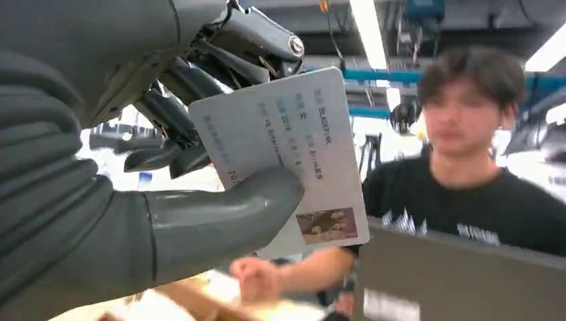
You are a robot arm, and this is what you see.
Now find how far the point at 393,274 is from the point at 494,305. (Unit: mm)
The distance is about 95 mm.
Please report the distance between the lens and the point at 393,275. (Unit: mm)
324 mm, roughly.
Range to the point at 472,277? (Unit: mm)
Around 288 mm.
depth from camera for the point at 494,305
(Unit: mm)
That's 282 mm.
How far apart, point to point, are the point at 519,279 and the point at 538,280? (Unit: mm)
My estimate is 14 mm.
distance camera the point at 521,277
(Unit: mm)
Roughly 272 mm.
